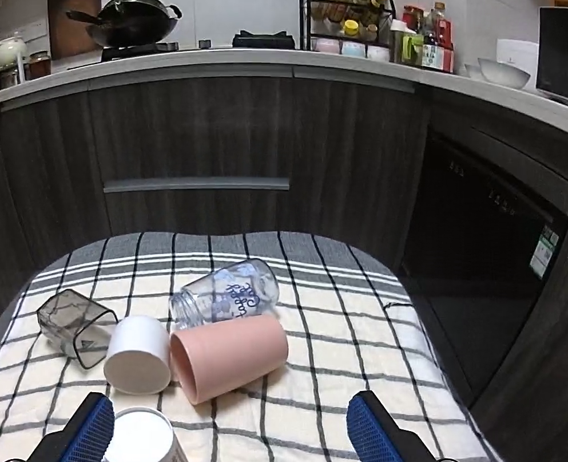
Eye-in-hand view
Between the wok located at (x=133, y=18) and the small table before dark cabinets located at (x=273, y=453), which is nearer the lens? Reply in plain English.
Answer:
The small table before dark cabinets is nearer the lens.
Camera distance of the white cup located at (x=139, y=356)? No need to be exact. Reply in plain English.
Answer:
293 millimeters, roughly.
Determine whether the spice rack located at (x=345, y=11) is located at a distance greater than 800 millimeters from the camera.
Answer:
Yes
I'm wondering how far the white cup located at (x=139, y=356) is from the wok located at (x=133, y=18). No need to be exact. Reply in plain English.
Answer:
1120 millimeters
